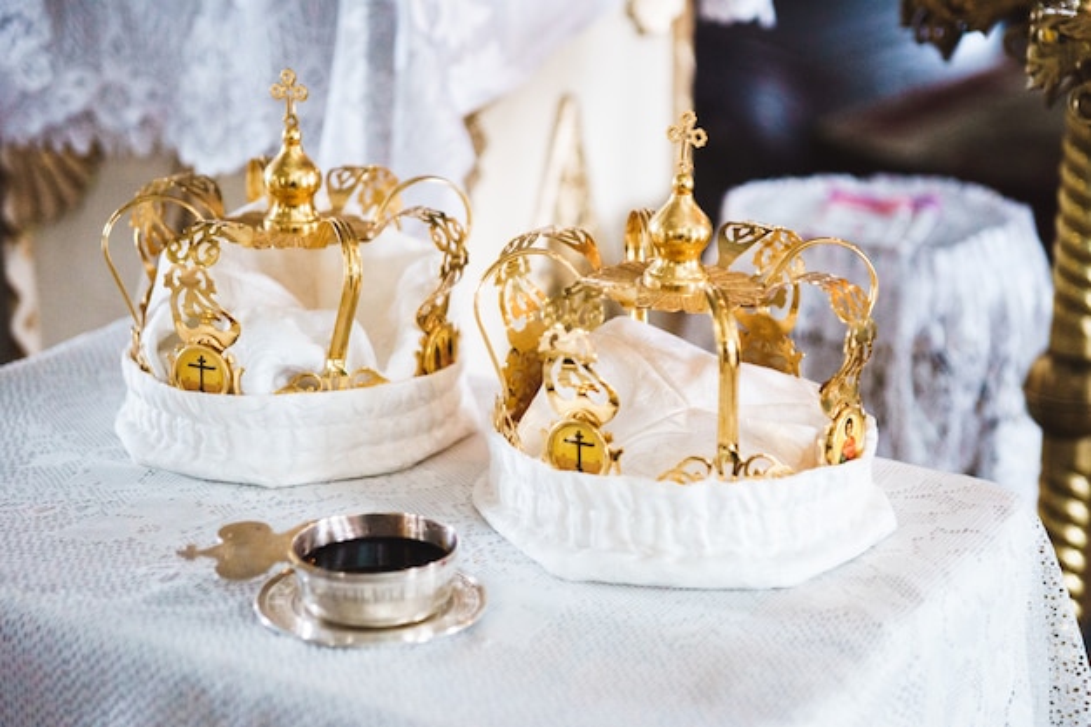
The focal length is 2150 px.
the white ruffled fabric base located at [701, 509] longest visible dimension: 204 mm
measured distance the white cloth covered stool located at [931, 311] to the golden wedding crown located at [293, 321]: 1065 mm
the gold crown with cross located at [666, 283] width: 206 mm
